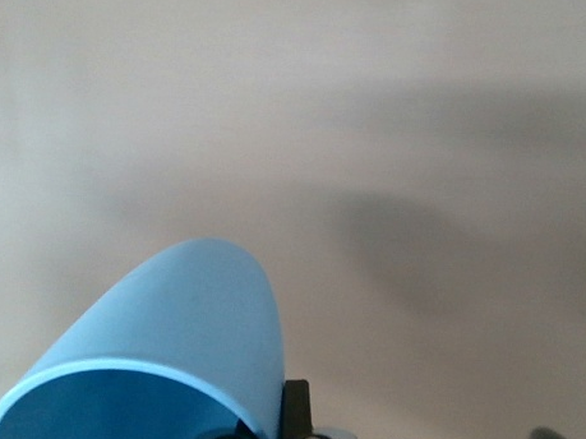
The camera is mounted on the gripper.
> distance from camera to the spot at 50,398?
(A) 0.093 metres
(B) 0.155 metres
(B) 0.155 metres
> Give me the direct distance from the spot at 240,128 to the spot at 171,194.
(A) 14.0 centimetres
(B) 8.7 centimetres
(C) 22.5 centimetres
(A) 14.0 centimetres
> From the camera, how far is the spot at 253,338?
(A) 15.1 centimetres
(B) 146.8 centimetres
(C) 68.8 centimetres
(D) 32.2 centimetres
(A) 15.1 centimetres
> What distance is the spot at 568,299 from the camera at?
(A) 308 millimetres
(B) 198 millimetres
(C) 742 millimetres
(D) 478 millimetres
(A) 308 millimetres
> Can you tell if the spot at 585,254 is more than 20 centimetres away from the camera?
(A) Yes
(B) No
(A) Yes
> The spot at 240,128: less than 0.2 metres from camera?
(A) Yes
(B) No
(B) No
